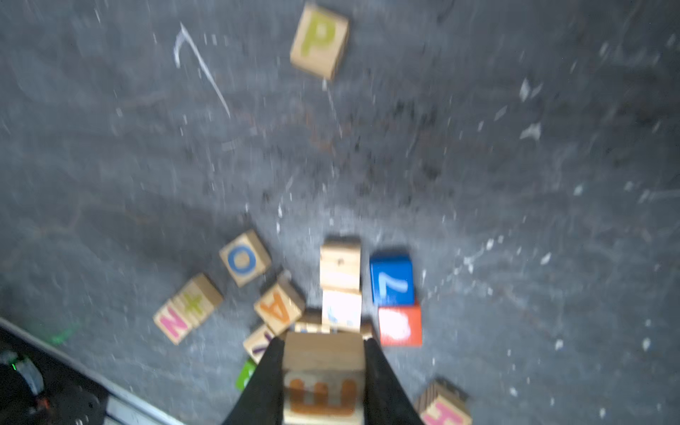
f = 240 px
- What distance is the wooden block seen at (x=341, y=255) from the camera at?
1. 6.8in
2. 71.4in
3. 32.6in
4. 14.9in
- 1
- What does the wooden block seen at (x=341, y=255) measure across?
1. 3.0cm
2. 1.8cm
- 1
